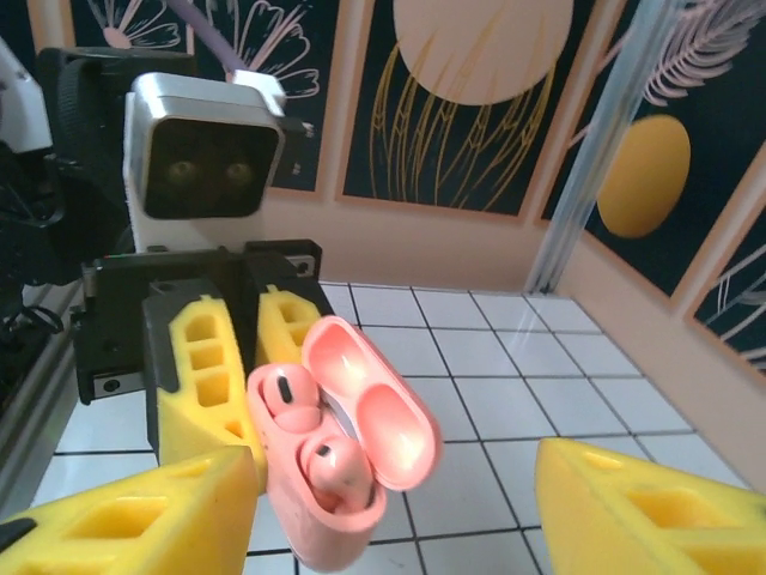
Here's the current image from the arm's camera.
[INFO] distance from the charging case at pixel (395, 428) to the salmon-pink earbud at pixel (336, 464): 1.8 cm
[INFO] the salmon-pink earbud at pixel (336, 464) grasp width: 1.5 cm
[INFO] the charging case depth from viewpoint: 12.3 cm
